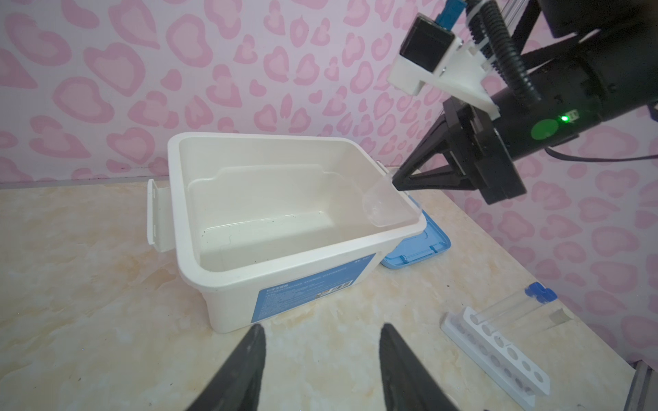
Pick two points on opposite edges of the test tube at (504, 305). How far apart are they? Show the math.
Real span: about 11.3 cm
Edges: (476, 320), (543, 286)
Span in pixels = sqrt((543 - 476)^2 + (320 - 286)^2) = 75 px
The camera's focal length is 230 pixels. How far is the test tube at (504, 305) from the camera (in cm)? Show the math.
Distance from the camera = focal length * real span / span in pixels = 230 * 11.3 / 75 = 34.7 cm
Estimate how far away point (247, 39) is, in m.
0.431
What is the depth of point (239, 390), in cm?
6.7
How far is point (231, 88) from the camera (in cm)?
46.9
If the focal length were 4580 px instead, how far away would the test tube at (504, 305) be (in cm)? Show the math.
Distance from the camera = focal length * real span / span in pixels = 4580 * 11.3 / 75 = 690.1 cm
